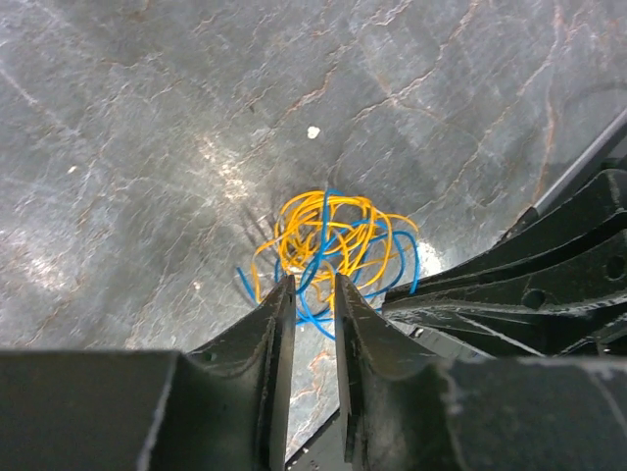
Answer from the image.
(1) Give the depth of the surface at (345, 231) relative to the camera.
[A] 90 mm [B] 58 mm [C] 219 mm [D] 140 mm
Solution: [C] 219 mm
(2) Quick one: depth of the surface at (532, 86)?
[A] 580 mm [B] 134 mm [C] 279 mm [D] 1207 mm
Solution: [C] 279 mm
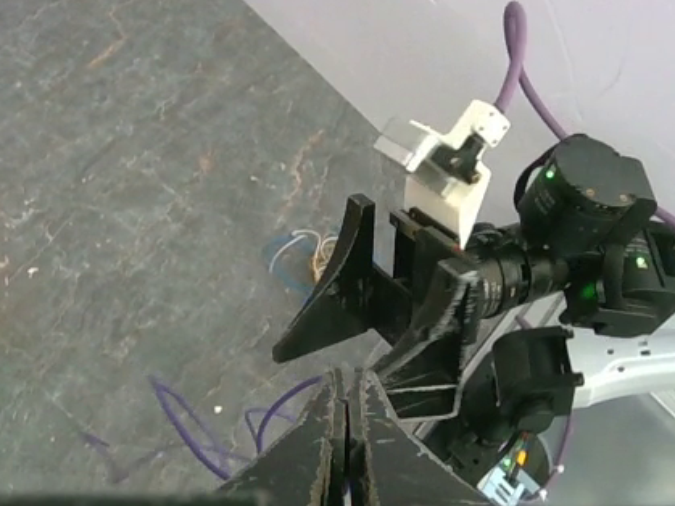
(3) Give the depth of the surface at (53, 377) relative to the camera.
[A] 514 mm [B] 1123 mm
Solution: [A] 514 mm
(4) Quick one: depth of the surface at (429, 273)?
[A] 373 mm [B] 177 mm [C] 783 mm [D] 1647 mm
Solution: [A] 373 mm
